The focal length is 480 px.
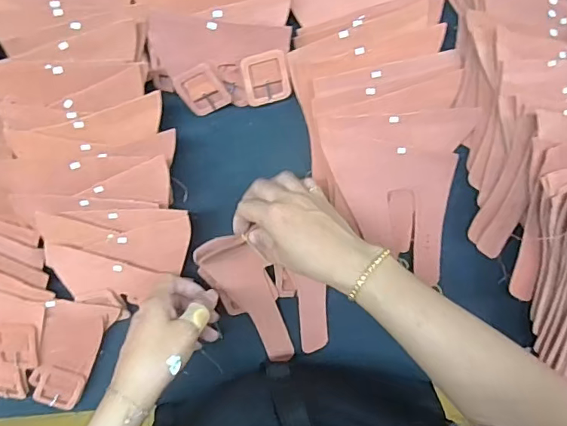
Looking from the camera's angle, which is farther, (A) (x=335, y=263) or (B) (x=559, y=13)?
(B) (x=559, y=13)

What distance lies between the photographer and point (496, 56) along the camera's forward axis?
18.53 inches

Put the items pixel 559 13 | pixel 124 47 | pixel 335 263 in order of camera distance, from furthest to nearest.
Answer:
pixel 559 13, pixel 124 47, pixel 335 263

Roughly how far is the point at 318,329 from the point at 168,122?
28.1 cm

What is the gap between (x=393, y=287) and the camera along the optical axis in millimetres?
388

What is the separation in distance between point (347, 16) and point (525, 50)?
17.6 cm

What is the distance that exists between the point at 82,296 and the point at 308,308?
245 mm

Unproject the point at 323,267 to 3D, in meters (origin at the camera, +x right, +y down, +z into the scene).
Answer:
(0.033, 0.046, 0.412)

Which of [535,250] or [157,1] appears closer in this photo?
[157,1]

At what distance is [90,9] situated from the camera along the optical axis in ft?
1.486

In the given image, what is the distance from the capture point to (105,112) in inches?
17.52

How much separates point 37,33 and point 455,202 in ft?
1.515

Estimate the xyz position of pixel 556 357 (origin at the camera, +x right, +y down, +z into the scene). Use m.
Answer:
(0.285, 0.151, 0.528)

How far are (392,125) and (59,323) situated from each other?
0.412m

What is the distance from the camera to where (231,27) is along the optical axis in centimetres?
45.5

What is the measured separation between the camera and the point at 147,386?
374 mm

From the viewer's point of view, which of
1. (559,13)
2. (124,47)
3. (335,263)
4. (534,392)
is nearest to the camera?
(534,392)

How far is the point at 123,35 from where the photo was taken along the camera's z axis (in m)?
0.456

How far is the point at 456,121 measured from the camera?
51.6 cm

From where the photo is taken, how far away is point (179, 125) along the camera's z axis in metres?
0.513

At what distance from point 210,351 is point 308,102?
293 millimetres

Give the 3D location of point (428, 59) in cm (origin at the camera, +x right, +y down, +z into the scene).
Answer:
(14.4, -15.3, 48.8)

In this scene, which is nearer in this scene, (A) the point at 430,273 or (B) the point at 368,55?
(B) the point at 368,55
